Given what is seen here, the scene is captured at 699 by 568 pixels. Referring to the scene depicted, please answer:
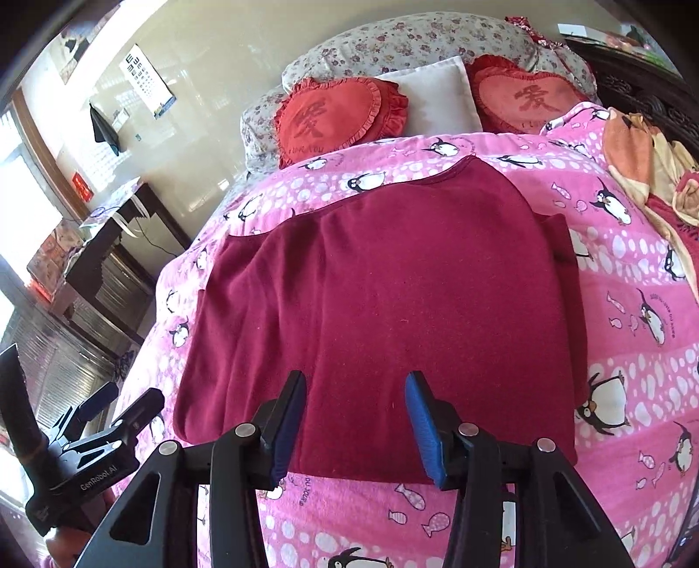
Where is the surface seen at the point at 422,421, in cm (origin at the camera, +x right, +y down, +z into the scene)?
(2.5, 3.9, 8.7)

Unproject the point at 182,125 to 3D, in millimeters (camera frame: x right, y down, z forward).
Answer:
(-890, -972, 958)

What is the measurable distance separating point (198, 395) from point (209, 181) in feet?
4.832

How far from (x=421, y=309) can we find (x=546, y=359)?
98 mm

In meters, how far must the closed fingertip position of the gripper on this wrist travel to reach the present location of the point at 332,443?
0.070

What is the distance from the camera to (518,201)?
171 millimetres

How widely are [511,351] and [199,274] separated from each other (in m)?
0.422

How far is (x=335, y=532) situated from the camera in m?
0.148

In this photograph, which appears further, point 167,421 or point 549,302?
point 167,421

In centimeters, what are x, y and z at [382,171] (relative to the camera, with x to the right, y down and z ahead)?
(4.0, -18.4, 32.2)

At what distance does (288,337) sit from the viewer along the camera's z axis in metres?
0.244

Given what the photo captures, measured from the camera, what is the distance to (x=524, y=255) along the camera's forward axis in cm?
16.5

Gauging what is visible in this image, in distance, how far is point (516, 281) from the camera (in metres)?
0.164

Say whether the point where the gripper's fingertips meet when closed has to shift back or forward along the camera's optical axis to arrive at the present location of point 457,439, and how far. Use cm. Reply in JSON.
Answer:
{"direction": "back", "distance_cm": 5.8}

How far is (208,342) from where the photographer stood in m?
0.271

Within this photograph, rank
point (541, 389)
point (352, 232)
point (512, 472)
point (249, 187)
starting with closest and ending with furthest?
point (512, 472) → point (541, 389) → point (352, 232) → point (249, 187)

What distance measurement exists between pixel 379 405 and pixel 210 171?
1556mm

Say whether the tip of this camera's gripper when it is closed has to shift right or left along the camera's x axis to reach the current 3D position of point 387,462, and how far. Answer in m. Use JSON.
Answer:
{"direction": "right", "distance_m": 0.022}

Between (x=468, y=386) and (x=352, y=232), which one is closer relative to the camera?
(x=468, y=386)

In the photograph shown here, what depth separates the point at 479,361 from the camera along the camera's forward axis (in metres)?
0.159

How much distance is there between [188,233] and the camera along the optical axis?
158.4 cm

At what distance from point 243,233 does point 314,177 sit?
0.430 feet

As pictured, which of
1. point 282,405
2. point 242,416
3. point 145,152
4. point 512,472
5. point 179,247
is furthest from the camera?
point 179,247

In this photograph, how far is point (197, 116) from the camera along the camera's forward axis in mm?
930

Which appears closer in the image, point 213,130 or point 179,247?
point 213,130

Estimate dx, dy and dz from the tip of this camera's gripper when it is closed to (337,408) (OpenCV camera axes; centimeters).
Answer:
(-1.2, 3.4, 5.5)

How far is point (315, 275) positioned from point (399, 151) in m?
0.236
